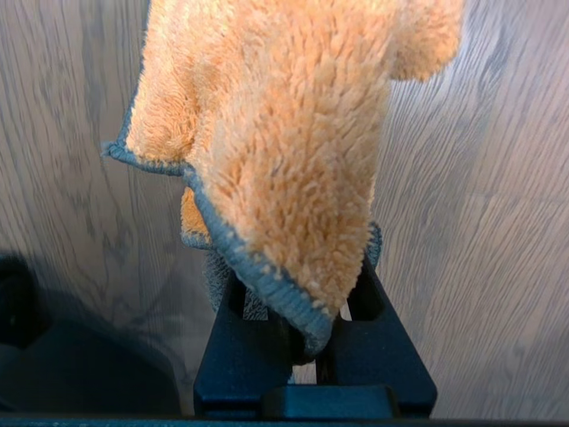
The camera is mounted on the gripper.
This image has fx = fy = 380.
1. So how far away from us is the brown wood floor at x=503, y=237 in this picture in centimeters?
~45.9 cm
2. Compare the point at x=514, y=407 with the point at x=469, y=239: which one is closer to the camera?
the point at x=469, y=239
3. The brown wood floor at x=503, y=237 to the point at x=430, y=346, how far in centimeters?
~18.0 cm
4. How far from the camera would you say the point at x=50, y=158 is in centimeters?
~41.9 cm
